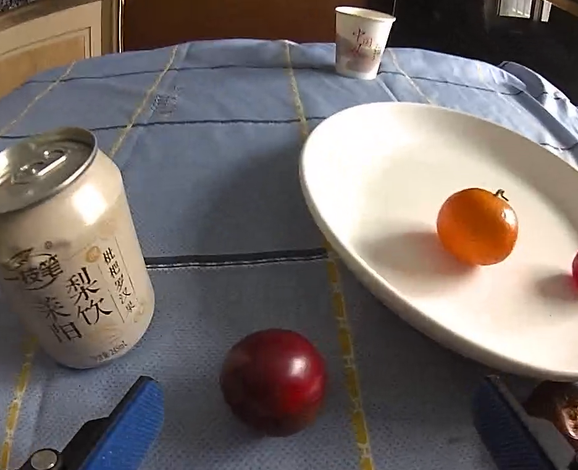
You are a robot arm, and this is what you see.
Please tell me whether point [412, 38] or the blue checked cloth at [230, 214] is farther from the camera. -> Point [412, 38]
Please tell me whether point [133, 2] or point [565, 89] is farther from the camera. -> Point [565, 89]
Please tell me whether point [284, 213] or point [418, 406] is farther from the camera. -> Point [284, 213]
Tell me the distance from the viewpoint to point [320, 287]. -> About 19.3 centimeters
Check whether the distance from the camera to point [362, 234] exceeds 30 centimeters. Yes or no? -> No
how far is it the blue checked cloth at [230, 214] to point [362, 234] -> About 8.1 centimeters
